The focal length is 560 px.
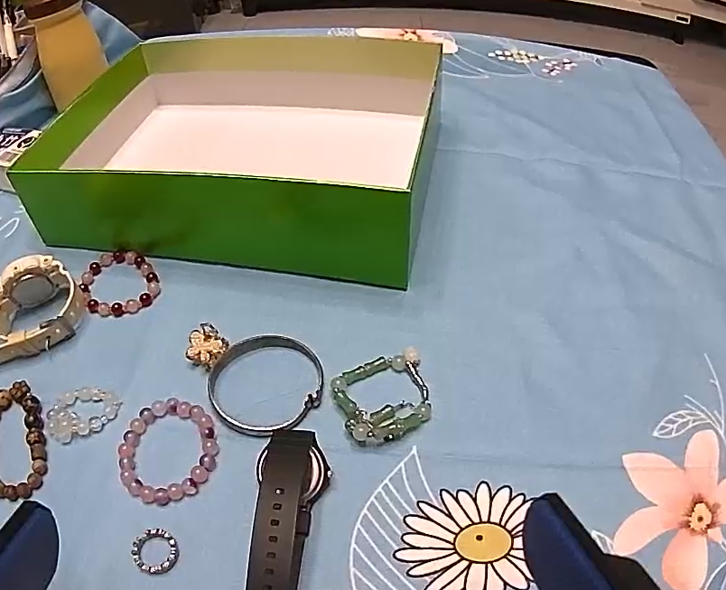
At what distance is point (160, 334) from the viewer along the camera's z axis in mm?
313

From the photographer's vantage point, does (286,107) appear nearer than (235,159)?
No

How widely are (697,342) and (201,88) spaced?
1.480 ft

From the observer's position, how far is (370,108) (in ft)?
1.521

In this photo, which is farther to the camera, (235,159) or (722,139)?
(722,139)

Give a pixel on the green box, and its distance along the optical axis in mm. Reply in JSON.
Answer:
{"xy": [231, 226], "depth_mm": 320}

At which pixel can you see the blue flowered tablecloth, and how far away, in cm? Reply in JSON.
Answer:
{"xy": [574, 316], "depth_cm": 31.7}

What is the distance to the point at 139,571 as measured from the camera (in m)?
0.219

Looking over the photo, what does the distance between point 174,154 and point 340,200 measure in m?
0.219

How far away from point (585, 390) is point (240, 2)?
2.028m

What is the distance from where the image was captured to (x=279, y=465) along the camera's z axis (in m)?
0.229

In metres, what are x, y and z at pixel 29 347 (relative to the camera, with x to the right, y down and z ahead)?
(-0.203, 0.029, 0.295)

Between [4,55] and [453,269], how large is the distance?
52.2cm

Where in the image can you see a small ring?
(156,553)

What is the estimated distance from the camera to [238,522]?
23.8 centimetres

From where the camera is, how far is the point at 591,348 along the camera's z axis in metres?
0.302

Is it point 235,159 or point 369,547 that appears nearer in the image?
point 369,547

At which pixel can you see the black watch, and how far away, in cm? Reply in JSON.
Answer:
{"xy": [281, 542], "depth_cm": 20.6}

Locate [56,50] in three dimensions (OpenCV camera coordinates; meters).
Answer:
(-0.296, -0.254, 0.457)

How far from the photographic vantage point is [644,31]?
5.794 ft

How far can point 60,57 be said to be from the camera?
46.3 cm
